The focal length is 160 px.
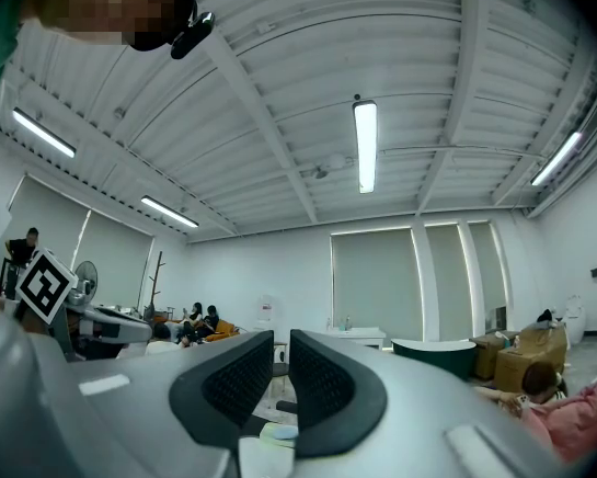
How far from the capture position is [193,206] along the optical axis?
2.571m

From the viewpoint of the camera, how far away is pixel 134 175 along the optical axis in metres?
1.872

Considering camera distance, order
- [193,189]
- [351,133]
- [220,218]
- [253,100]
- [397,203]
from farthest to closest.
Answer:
[220,218], [397,203], [193,189], [351,133], [253,100]

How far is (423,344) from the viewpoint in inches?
69.63

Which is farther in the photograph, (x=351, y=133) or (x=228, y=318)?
(x=228, y=318)

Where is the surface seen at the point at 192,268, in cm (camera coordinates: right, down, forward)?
(-285.1, 76.5, 389.1)

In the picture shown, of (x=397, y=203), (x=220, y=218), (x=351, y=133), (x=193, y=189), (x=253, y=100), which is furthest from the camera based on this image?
(x=220, y=218)

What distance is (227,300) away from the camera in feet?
10.639

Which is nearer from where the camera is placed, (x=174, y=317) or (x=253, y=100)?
(x=253, y=100)

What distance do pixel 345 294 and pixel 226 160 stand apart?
2760mm

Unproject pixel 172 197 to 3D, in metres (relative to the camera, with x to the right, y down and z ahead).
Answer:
(-2.020, -0.701, 2.225)

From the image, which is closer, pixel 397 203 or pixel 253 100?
pixel 253 100

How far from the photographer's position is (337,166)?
66.82 inches

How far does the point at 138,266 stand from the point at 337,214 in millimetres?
4685

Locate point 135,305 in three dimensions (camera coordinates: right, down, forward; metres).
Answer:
(-3.820, 1.537, 2.651)

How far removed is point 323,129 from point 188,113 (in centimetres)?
141.2

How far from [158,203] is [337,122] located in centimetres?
277.5

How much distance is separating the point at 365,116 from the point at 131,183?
3.537 metres

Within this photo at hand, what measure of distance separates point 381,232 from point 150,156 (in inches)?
153.68

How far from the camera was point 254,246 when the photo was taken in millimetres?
3581

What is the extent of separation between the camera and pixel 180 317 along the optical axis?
3.453 metres

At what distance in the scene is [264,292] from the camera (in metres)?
3.108

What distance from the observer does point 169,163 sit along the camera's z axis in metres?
1.813
